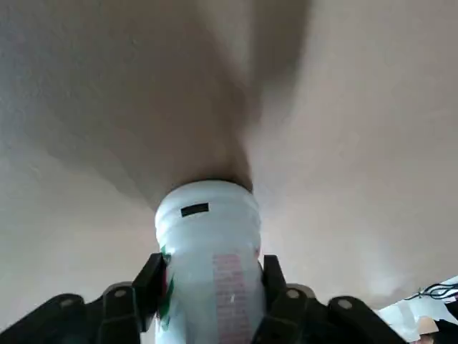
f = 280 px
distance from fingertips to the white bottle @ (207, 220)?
roughly 3.4 cm
